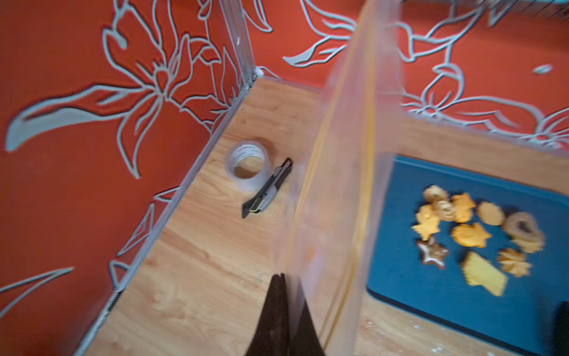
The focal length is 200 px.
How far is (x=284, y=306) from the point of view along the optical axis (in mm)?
75

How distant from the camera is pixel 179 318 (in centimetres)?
33.4

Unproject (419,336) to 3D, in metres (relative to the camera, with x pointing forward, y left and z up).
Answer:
(0.305, -0.202, -0.236)

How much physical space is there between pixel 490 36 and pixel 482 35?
0.011 meters

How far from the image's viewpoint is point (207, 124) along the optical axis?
50.4cm

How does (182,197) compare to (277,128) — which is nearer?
(182,197)

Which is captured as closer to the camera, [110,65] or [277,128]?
[110,65]

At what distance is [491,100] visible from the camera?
1.395 ft

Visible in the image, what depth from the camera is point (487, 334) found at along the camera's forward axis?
0.297 metres

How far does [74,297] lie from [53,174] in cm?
20.4

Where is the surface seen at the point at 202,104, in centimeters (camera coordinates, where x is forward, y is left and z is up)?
(46.6, 20.1, 14.8)

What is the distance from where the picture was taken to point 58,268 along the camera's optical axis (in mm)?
296

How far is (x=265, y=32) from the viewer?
48.8 centimetres

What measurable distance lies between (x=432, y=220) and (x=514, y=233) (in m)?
0.126

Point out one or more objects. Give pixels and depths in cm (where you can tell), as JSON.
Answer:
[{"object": "utility knife", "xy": [268, 187], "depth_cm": 41.1}, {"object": "cookies", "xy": [474, 237], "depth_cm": 34.0}, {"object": "clear resealable bag", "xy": [345, 154]}, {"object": "tape roll", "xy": [248, 165], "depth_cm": 45.2}]

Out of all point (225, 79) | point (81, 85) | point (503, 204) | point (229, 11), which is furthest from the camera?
point (225, 79)

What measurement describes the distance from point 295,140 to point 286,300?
0.415 metres

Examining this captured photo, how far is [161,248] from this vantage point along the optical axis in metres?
0.386
